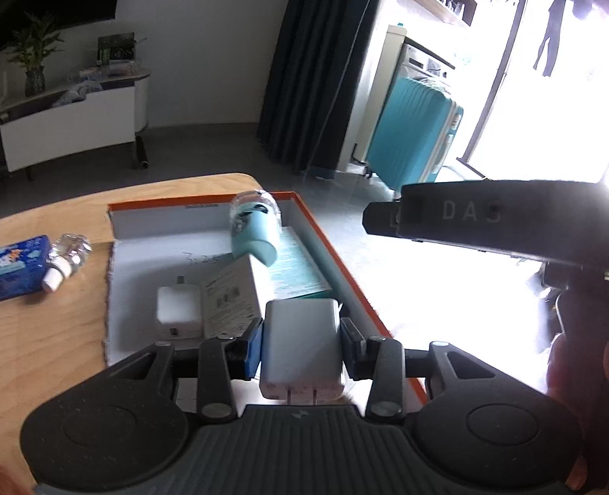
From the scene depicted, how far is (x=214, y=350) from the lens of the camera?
9.1cm

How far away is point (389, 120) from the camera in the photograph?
1.332m

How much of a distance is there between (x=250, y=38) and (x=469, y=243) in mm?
1633

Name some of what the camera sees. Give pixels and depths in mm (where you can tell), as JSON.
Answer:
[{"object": "wooden table", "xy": [54, 343]}, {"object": "white charger brick", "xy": [302, 335], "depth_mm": 127}, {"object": "blue packet", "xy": [20, 266]}, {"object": "white cap", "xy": [54, 277]}, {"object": "teal leaflet box", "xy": [300, 270], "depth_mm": 273}, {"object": "clear cap", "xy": [254, 198]}]

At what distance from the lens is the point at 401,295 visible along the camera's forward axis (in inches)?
36.09

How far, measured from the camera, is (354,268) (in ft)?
3.125

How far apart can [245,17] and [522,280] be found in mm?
2047

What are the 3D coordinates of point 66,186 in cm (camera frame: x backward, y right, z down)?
(-92.3, -104.3, -28.5)

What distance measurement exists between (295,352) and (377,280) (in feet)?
2.812

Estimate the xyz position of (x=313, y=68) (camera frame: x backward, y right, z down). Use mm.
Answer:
(-1096, 40, -792)

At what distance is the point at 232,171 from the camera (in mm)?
1260

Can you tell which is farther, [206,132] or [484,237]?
[206,132]

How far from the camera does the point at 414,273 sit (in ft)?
3.366

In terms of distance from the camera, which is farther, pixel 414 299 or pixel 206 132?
pixel 206 132

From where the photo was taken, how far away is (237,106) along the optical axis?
1495 millimetres

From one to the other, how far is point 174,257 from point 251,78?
1472 millimetres

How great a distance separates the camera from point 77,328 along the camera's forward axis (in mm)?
195

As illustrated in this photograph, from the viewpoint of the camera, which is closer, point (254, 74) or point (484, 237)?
point (484, 237)
